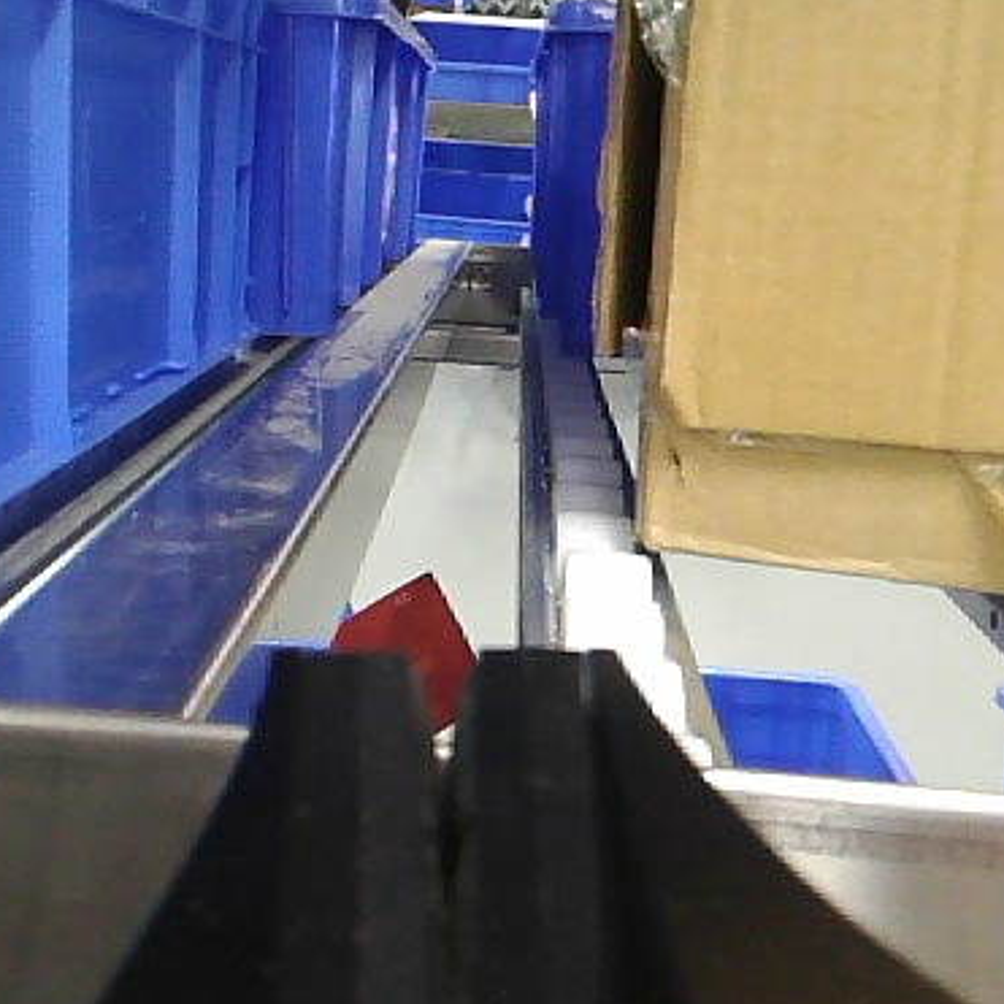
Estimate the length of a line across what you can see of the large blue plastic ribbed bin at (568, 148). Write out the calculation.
Actual size ≈ 16.1 cm
Edge pixels: (557, 319), (578, 0)
Apparent size = √((578 - 557)² + (319 - 0)²) = 320 px
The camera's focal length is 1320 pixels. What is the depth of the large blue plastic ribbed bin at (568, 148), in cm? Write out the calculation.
Distance from the camera = focal length · actual size / apparent size = 1320 · 16.1 / 320 = 66.4 cm
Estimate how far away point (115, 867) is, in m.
0.193
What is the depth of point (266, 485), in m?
0.392
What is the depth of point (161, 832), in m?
0.194
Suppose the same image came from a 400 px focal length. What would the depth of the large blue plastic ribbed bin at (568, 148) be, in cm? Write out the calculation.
Distance from the camera = focal length · actual size / apparent size = 400 · 16.1 / 320 = 20.1 cm
